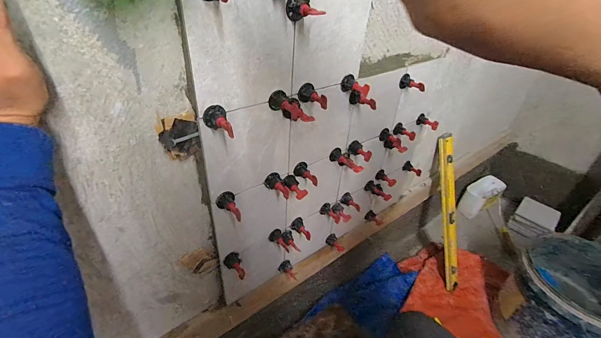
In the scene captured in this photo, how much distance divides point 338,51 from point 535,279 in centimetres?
89.9

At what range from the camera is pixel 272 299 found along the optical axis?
73.5 centimetres

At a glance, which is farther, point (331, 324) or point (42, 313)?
point (331, 324)

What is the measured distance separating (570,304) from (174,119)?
3.518ft

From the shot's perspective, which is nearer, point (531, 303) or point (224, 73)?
point (224, 73)

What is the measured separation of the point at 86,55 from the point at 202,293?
47.6cm

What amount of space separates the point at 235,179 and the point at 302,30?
24.3cm

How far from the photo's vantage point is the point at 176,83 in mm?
368

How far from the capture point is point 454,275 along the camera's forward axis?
1150 millimetres

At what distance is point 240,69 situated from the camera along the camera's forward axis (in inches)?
15.32

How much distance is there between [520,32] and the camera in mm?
121

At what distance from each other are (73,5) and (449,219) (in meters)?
1.13

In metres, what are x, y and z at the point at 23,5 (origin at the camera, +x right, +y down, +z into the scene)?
(-0.237, -0.140, 0.256)

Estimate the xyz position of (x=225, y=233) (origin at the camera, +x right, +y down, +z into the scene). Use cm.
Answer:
(-13.4, 11.5, 53.2)

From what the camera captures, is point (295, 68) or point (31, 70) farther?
point (295, 68)

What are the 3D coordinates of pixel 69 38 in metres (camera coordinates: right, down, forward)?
(-0.220, -0.124, 0.285)

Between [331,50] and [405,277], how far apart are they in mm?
980

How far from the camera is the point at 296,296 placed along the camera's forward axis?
0.97 m

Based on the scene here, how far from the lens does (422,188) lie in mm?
1073

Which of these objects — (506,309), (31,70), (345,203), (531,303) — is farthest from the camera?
(506,309)

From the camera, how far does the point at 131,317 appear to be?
514mm

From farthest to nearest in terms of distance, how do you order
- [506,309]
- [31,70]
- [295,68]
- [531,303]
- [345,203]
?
1. [506,309]
2. [531,303]
3. [345,203]
4. [295,68]
5. [31,70]

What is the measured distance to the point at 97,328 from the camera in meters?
0.47
